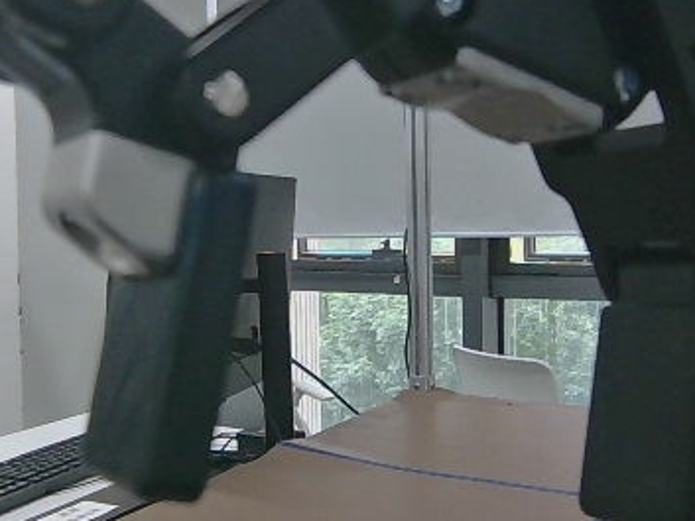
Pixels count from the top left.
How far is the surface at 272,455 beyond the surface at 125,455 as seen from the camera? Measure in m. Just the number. 0.962
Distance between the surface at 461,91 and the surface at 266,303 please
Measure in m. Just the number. 1.111
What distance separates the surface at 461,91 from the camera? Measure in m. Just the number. 0.135
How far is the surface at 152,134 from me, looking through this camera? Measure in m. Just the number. 0.107
